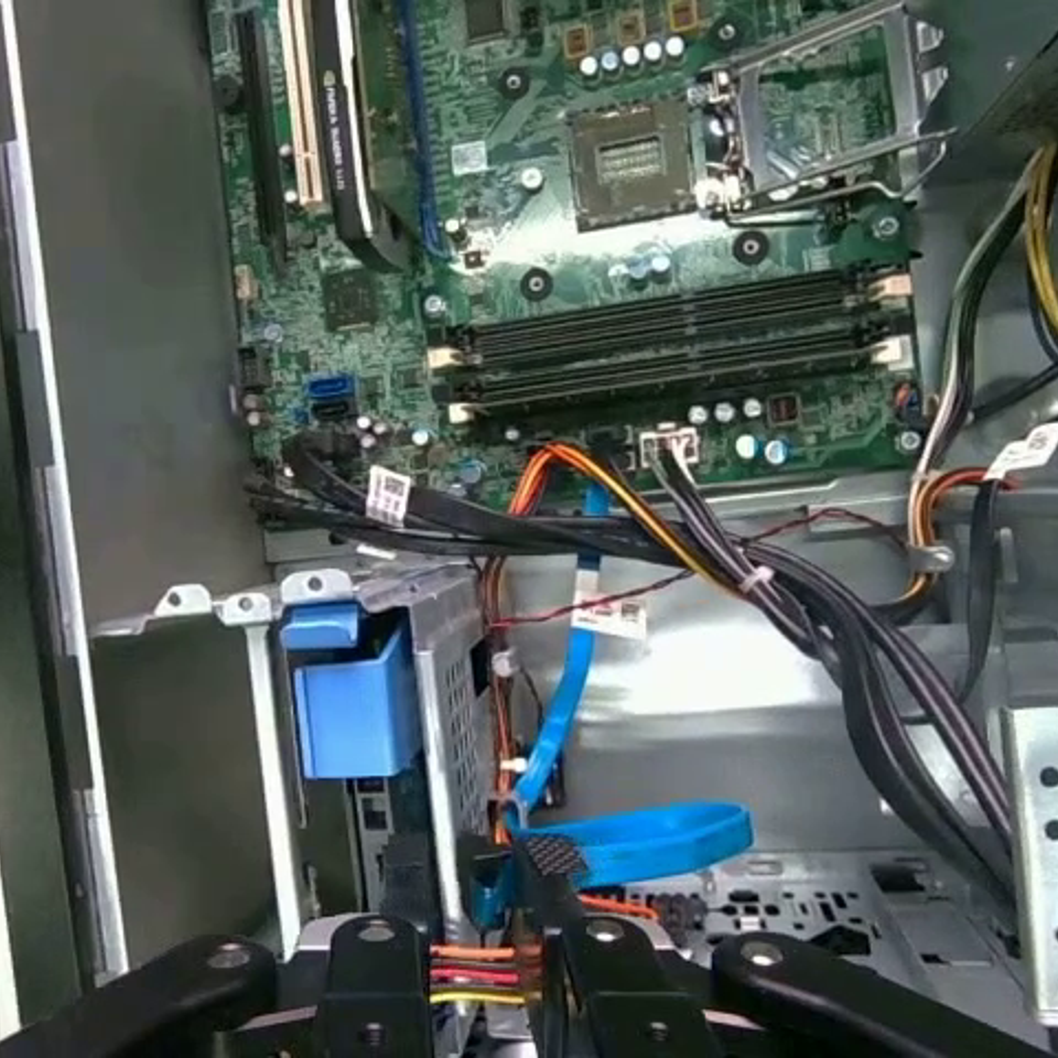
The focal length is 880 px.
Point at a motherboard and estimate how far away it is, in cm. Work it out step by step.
Pixel: (611, 225)
Edge pixels: (232, 252), (911, 252)
Size in the image = 911 - 232 = 679 px
Actual size: about 24.7 cm
Distance = focal length * actual size / size in the image = 880 * 24.7 / 679 = 32.0 cm
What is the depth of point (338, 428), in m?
0.342
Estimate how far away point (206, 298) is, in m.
0.327
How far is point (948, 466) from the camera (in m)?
0.292
